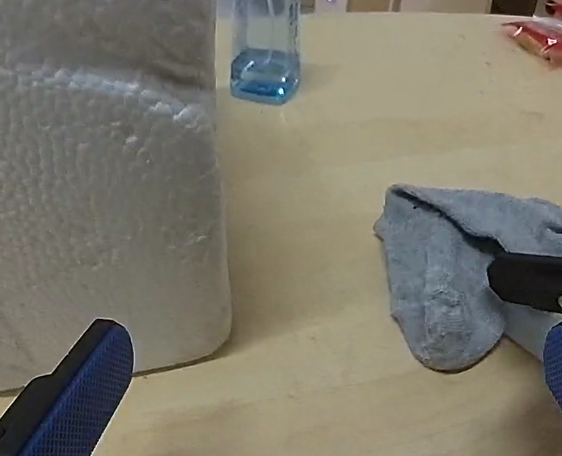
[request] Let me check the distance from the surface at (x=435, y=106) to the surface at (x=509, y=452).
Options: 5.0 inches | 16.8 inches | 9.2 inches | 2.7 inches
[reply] 9.2 inches
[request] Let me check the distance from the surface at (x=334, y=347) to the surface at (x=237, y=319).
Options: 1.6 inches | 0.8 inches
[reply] 1.6 inches
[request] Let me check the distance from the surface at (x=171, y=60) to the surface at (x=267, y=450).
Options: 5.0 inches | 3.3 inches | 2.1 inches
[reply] 5.0 inches
